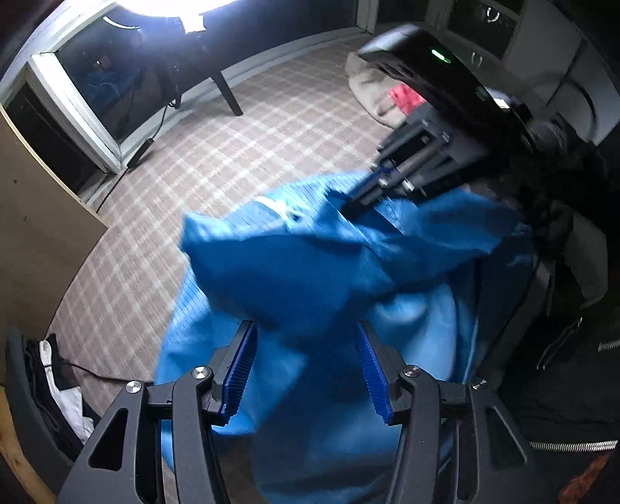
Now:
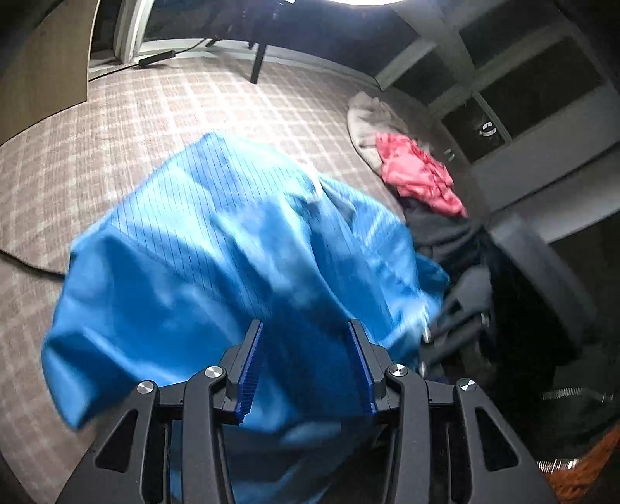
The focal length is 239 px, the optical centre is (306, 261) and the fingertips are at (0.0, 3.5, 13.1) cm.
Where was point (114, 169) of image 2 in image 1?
[163, 281]
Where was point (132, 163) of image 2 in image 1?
[174, 269]
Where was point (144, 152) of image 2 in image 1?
[178, 252]
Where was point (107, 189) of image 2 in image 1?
[167, 302]
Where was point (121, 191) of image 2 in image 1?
[177, 297]
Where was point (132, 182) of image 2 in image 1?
[182, 286]
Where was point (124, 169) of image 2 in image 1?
[170, 277]
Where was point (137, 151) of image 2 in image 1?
[172, 255]
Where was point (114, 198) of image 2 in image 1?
[174, 306]
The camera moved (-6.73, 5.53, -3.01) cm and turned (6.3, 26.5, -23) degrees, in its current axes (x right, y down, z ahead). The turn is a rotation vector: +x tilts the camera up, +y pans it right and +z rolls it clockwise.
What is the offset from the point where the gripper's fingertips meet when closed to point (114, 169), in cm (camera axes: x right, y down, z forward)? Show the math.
In image 1: (163, 281)
Lens distortion: too large to triangulate
Depth by eye ≈ 18.7 cm
Right of the camera ≈ -21.5 cm
Down from the camera ≈ -10.3 cm
Offset = (right, down, depth) - fingertips = (-21.5, -10.3, 18.7) - (0.0, 3.5, 13.1) = (-21.5, -13.8, 5.6) cm
If I closed now, would that point be between the fingertips? no
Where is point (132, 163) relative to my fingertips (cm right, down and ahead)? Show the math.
In image 1: (174, 269)
Lens distortion: too large to triangulate
Depth by eye ≈ 20.1 cm
Right of the camera ≈ -19.8 cm
Down from the camera ≈ -11.2 cm
Offset = (right, down, depth) - fingertips = (-19.8, -11.2, 20.1) - (0.0, 3.5, 13.1) = (-19.8, -14.7, 7.0) cm
If I closed now, would that point be between the fingertips? no
